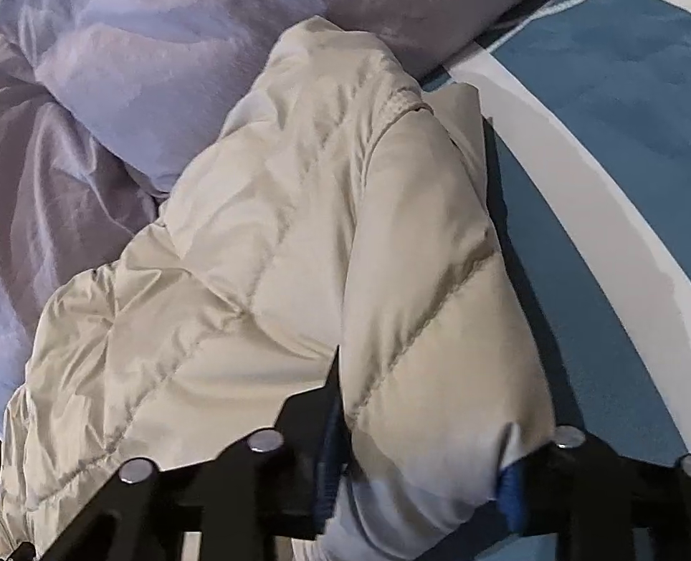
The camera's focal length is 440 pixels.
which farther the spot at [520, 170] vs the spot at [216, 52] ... the spot at [216, 52]
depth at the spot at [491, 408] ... 84 mm
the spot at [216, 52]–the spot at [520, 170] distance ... 189 mm
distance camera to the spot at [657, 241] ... 125 mm
